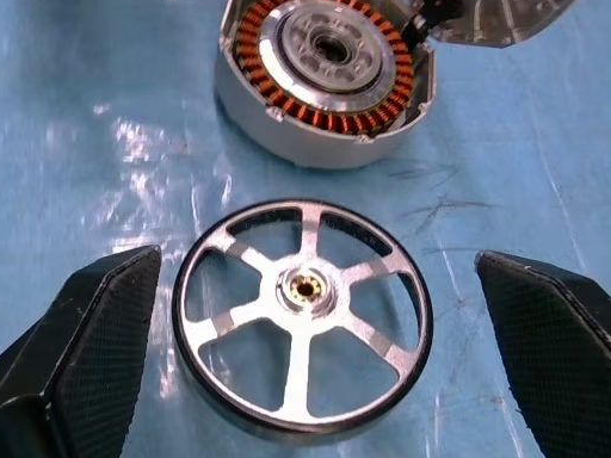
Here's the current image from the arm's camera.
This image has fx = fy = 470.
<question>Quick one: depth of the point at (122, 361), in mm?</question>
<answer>79 mm</answer>
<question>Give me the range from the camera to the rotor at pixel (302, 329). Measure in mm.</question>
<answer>147 mm</answer>
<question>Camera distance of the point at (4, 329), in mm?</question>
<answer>142 mm</answer>
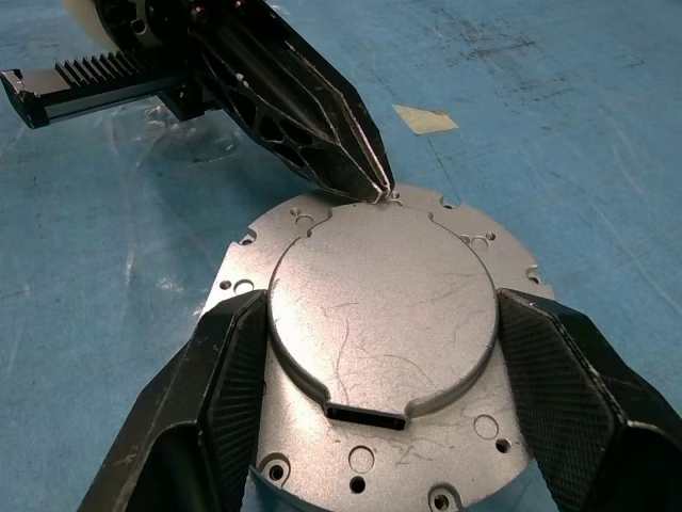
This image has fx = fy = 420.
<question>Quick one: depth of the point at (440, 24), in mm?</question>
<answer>279 mm</answer>
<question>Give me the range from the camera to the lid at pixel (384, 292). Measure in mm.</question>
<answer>97 mm</answer>
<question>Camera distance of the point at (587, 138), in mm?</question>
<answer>210 mm</answer>
